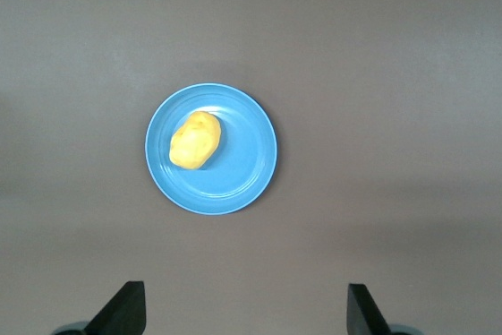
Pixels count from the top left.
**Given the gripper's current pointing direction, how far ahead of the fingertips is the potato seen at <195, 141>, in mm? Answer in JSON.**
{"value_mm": 333}

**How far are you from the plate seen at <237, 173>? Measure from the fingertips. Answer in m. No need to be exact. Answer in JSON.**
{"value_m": 0.38}

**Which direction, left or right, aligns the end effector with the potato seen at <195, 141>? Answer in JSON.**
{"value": "left"}

